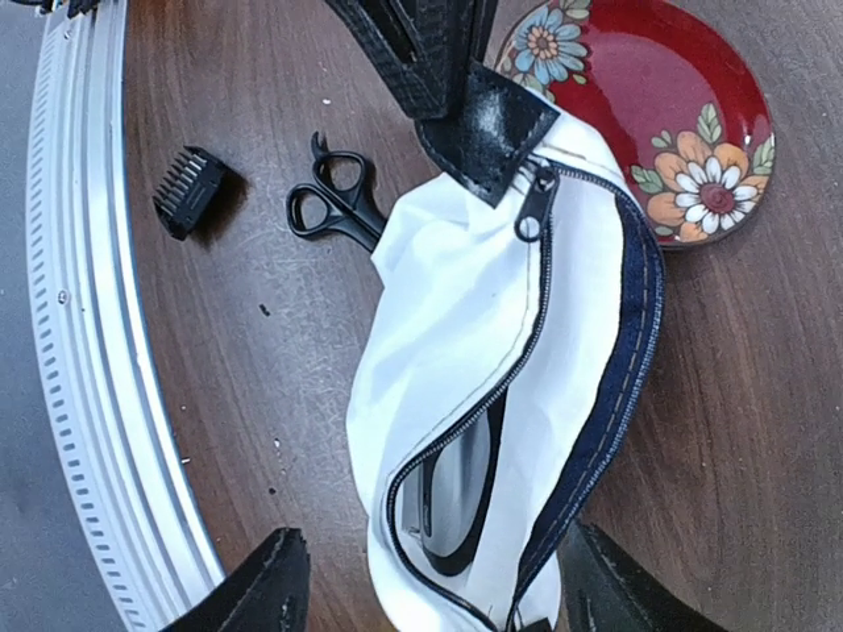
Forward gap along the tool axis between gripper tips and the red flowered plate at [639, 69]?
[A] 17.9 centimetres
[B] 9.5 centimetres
A
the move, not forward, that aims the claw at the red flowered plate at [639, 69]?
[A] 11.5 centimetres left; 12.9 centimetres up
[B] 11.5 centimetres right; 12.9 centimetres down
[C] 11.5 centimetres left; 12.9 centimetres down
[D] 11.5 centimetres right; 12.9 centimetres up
D
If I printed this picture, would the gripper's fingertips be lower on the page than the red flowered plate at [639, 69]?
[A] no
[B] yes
B
